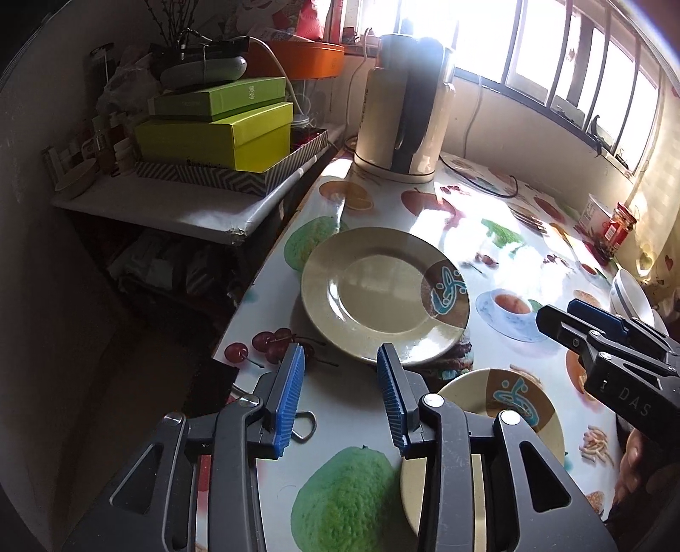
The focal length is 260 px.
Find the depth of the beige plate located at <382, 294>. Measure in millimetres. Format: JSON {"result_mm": 222}
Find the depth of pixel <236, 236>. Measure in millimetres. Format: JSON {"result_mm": 275}
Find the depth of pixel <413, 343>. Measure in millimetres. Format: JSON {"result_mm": 187}
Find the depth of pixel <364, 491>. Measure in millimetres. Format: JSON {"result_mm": 128}
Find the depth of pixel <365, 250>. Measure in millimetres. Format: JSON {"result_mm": 249}
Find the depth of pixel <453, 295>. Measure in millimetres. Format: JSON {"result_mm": 216}
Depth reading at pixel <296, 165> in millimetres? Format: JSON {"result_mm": 373}
